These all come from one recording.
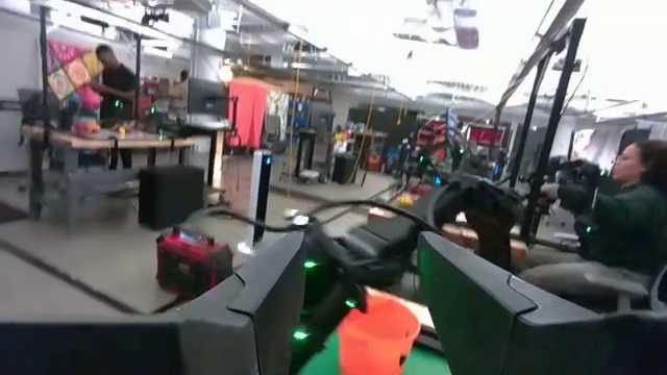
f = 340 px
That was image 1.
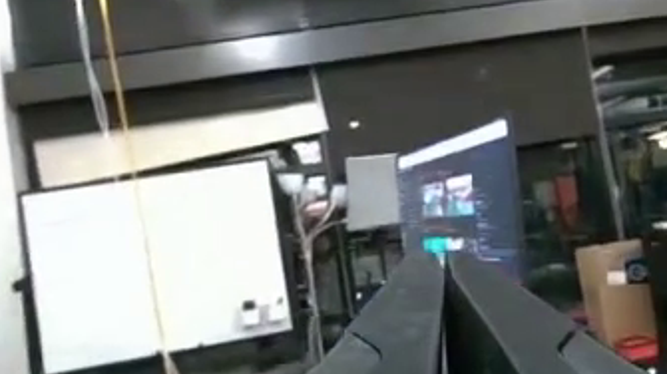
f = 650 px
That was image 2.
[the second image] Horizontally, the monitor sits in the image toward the right.
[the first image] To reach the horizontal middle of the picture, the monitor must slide right.
